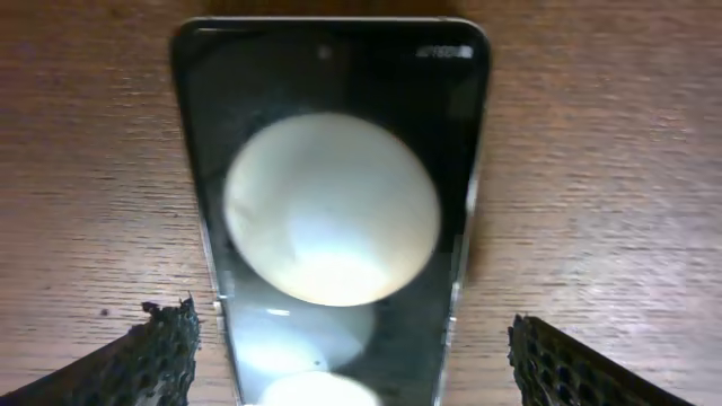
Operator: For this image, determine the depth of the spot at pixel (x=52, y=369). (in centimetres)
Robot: Estimated at 14.3 centimetres.
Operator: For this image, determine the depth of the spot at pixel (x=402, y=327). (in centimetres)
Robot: Estimated at 11.1 centimetres.
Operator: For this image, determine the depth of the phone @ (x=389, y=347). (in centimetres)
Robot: Estimated at 11.4 centimetres.
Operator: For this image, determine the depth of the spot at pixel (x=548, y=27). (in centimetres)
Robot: Estimated at 8.2 centimetres.
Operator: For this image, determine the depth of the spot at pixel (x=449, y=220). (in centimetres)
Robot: Estimated at 9.7 centimetres.
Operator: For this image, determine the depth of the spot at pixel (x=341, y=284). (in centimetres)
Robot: Estimated at 9.9 centimetres.
